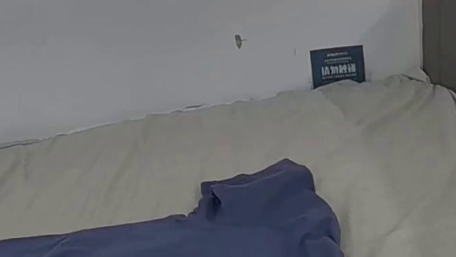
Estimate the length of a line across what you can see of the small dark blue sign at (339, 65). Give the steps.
True size ~ 17.3 cm
Opposite edges: (312, 68), (364, 63)
Apparent size = sqrt((364 - 312)**2 + (68 - 63)**2) = 52 px
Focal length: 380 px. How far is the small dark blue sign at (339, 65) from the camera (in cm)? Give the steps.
Depth = focal length * true size / apparent size = 380 * 17.3 / 52 = 126.4 cm
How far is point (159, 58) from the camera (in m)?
1.139
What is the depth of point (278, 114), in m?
0.948
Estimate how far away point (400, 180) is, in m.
0.572
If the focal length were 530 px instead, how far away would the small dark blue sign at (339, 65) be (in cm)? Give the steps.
Depth = focal length * true size / apparent size = 530 * 17.3 / 52 = 176.3 cm
